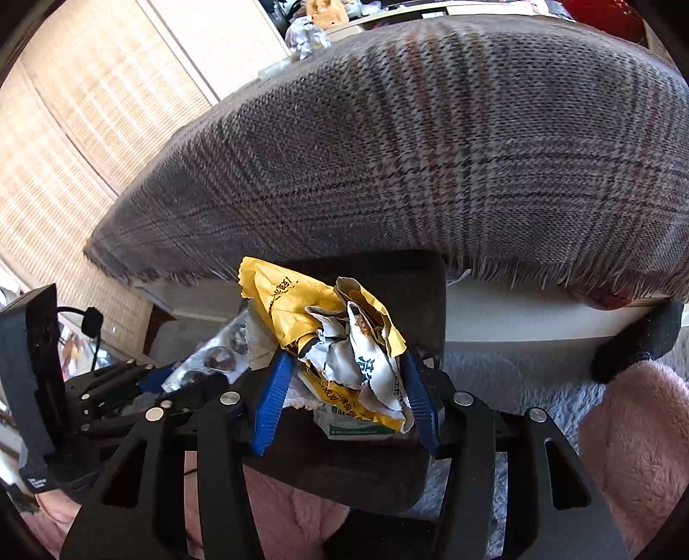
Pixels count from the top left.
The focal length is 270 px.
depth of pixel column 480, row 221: 12.4 cm
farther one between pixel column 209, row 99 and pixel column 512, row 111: Pixel column 209, row 99
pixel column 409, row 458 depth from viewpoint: 14.1 cm
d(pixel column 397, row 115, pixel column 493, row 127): 3.8 cm
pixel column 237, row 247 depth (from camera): 21.9 cm
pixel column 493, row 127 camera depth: 7.6 cm
